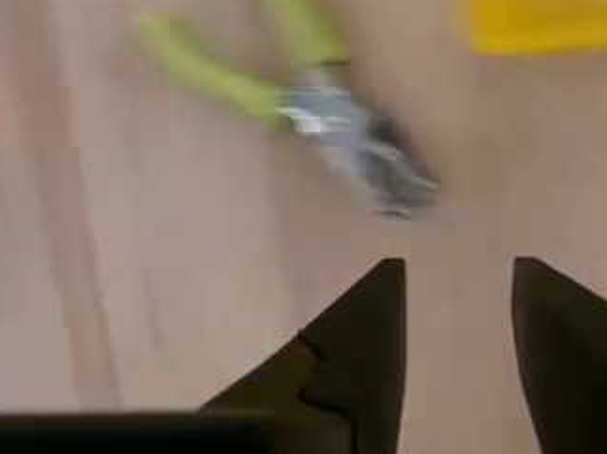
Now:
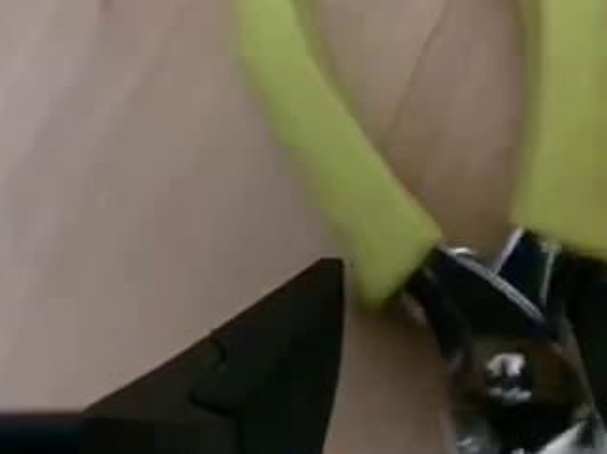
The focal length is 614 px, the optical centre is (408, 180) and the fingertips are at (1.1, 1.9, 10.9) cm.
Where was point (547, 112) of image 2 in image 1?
[277, 24]
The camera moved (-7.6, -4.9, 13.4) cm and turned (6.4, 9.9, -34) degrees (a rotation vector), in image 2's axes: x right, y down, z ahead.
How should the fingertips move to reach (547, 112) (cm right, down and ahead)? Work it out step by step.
Same point in image 1: (277, 24)
Lens distortion: small
Corrected for the turn = (277, 24) rotated by (-6.4, -9.9, 34) degrees = (266, 10)
Shift in x = 266 - 547 = -281 px
Pixels from centre = 266 - 408 = -142 px
Depth = (focal length * move right - pixels from centre * move ahead) / shift = (614 * (-7.6) - (-142) * 13.4) / (-281) = (-4666.4 - (-1902.8)) / (-281) = -2763.6 / (-281) = 9.8 cm
Right of the camera = (x - centre x) * depth / focal length = (547 - 408) * 9.8 / 614 = 2.2 cm
Down from the camera = (y - centre y) * depth / focal length = (112 - 180) * 9.8 / 614 = -1.1 cm
From the fingertips = (right, down, depth) - fingertips = (2.2, -1.1, 9.8) - (1.1, 1.9, 10.9) = (1.1, -3.0, -1.1) cm
Is that point where the fingertips would close? no
